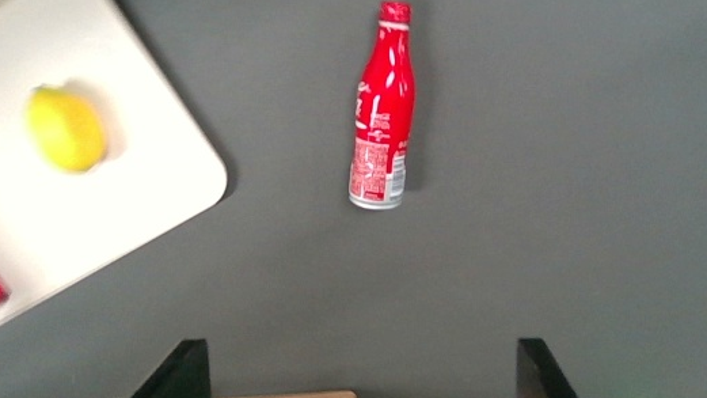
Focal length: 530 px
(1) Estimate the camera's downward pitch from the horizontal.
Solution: 68 deg
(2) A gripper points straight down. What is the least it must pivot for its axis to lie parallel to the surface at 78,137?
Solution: 34 deg
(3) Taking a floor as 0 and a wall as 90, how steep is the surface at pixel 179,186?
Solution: 0 deg
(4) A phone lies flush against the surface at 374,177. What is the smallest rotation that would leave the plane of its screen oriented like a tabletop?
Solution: 7 deg
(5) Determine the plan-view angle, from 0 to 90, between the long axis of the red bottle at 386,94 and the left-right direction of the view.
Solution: 86 deg
